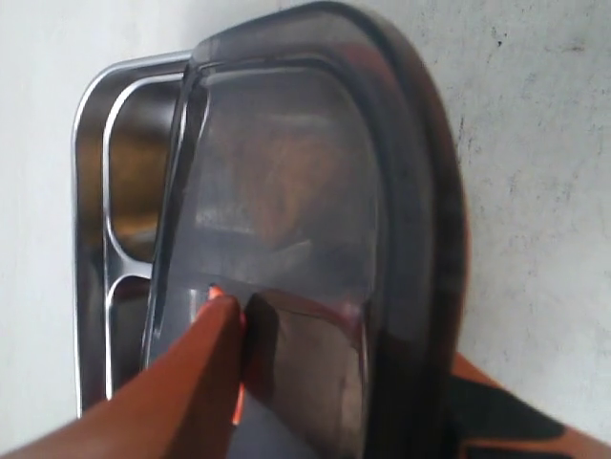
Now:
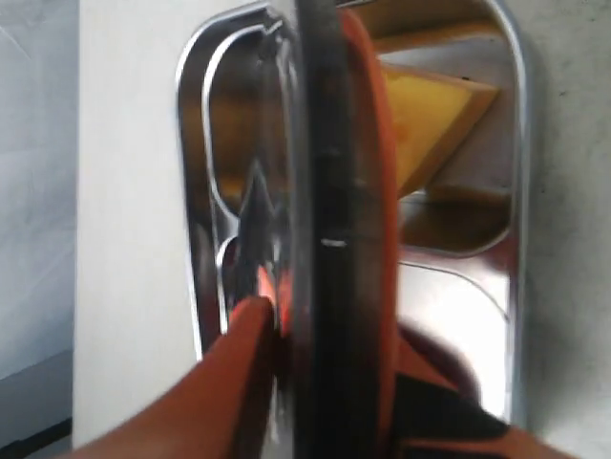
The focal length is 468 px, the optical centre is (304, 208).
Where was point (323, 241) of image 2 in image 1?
moved
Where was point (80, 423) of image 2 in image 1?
out of view
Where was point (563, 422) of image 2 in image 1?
out of view
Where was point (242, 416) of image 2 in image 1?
on the gripper
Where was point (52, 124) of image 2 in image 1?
out of view
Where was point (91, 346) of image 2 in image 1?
out of view
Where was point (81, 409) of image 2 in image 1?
out of view
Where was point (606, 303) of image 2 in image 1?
hidden
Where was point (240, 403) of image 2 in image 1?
on the gripper
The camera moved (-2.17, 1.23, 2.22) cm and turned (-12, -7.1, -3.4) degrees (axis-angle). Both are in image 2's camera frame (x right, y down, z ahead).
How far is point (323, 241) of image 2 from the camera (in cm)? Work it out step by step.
Same point in image 1: it moved, so can't triangulate
Estimated depth: about 6.5 cm
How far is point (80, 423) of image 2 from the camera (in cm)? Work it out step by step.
Same point in image 1: out of view, so can't triangulate
Estimated depth: about 50.1 cm
